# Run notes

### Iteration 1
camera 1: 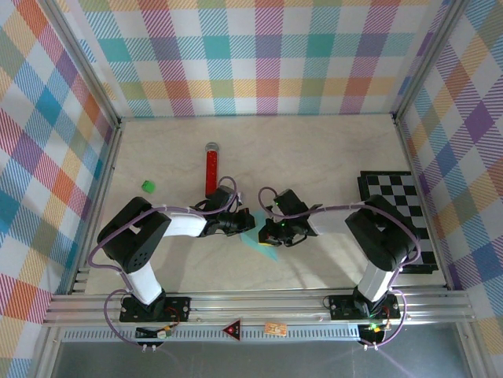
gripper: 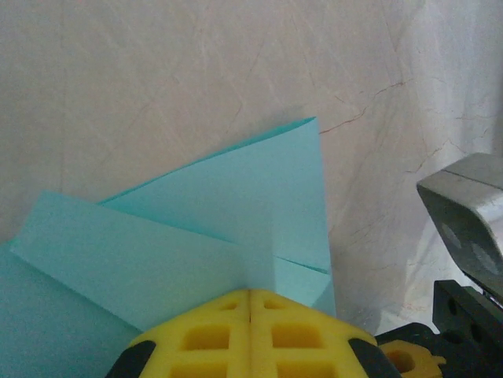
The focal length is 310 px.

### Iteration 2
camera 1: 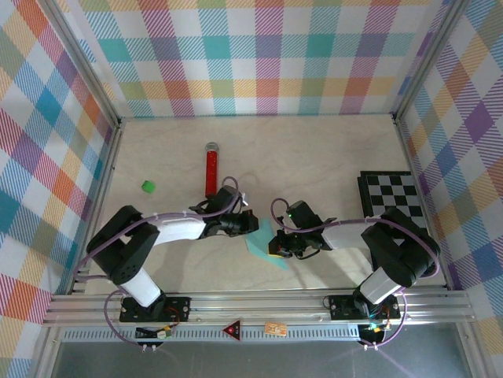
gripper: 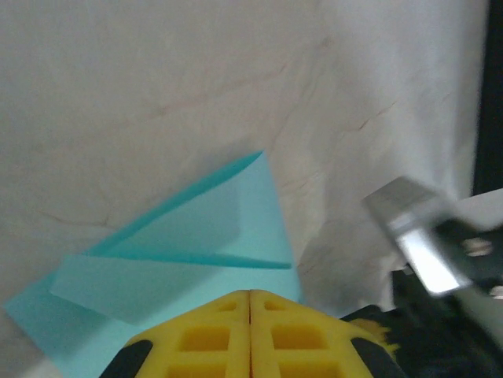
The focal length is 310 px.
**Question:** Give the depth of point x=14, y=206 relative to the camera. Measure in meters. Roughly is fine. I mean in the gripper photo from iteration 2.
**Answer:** 0.08

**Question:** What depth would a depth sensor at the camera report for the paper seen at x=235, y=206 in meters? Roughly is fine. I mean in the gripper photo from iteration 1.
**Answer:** 0.09

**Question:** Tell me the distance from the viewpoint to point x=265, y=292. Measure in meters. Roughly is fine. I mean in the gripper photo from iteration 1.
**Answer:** 0.09

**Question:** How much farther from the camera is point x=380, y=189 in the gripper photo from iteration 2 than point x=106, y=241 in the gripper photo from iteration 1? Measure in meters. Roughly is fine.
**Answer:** 0.09

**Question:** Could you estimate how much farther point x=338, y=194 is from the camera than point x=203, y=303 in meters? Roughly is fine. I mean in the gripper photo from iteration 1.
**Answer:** 0.04

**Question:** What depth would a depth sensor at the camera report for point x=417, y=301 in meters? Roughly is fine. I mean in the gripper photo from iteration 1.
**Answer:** 0.21

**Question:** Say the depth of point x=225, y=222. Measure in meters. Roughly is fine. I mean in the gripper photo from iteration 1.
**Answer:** 0.09

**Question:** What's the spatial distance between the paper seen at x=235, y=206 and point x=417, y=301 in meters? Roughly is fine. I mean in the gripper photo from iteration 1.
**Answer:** 0.18

